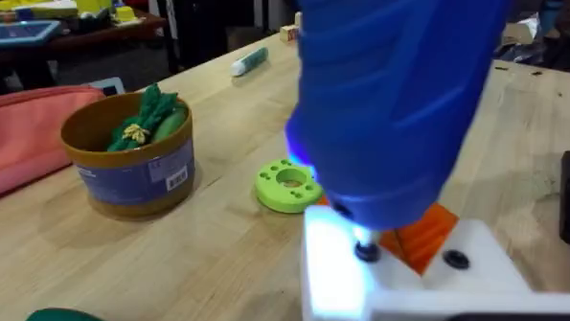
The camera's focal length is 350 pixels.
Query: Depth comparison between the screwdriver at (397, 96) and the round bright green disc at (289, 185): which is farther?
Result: round bright green disc
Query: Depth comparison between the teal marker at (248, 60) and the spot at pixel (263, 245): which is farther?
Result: teal marker at (248, 60)
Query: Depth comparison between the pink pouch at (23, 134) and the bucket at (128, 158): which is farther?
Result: pink pouch
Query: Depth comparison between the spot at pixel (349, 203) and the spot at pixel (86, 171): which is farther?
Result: spot at pixel (86, 171)
